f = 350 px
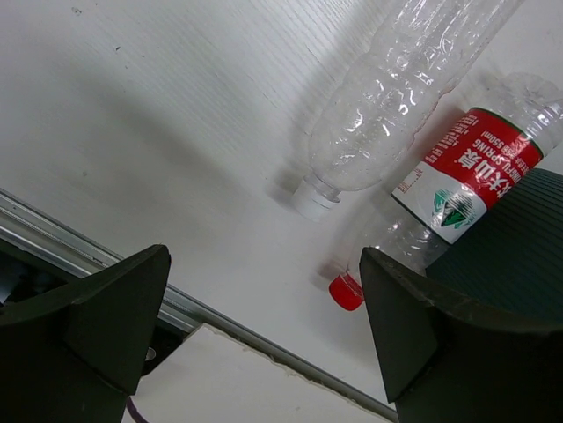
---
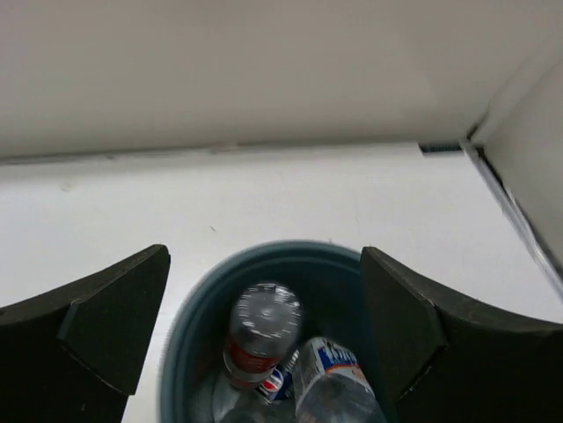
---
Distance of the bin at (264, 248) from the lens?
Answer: 30.4 cm
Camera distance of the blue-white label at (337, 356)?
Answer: 34.3 cm
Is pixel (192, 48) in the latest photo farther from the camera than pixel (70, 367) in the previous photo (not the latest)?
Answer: yep
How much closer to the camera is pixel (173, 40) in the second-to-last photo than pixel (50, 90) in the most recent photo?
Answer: 30.5 cm
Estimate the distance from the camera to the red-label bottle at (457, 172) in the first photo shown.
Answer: 24.9 cm
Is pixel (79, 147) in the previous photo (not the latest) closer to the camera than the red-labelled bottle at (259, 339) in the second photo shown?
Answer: yep
